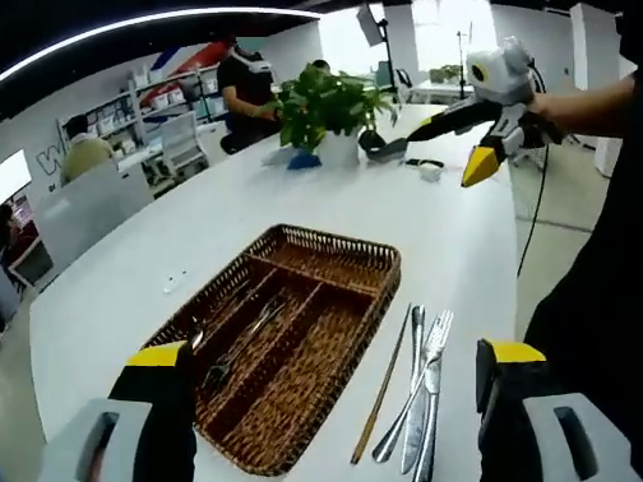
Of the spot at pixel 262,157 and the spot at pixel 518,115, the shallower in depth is the spot at pixel 518,115.
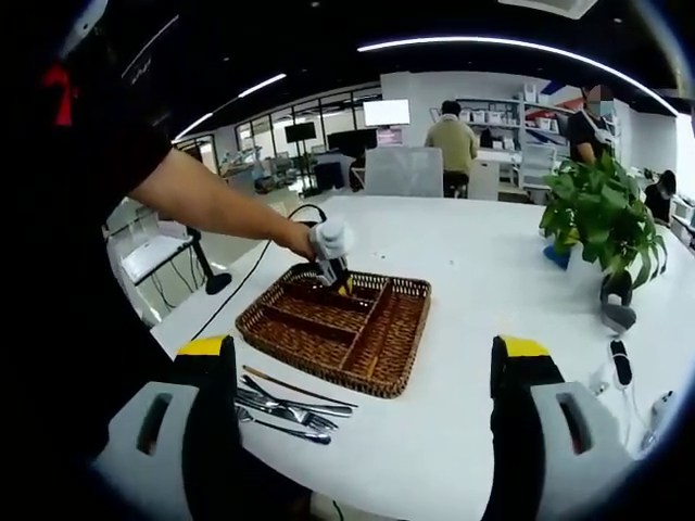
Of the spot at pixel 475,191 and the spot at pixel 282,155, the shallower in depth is the spot at pixel 475,191.
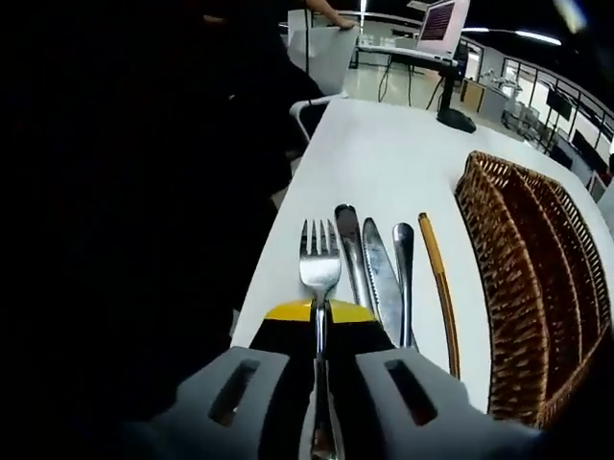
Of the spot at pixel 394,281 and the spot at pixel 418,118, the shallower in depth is the spot at pixel 394,281.
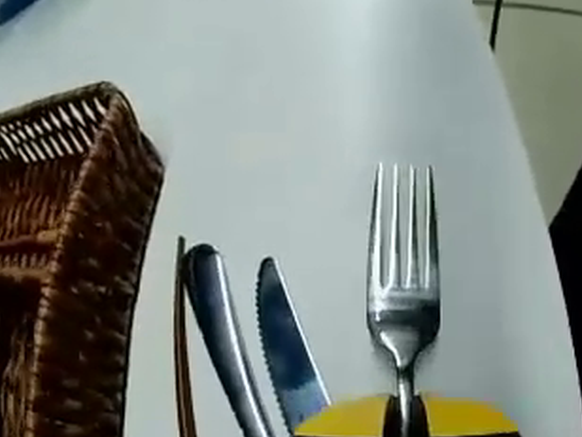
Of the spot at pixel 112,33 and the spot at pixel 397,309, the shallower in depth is the spot at pixel 397,309.
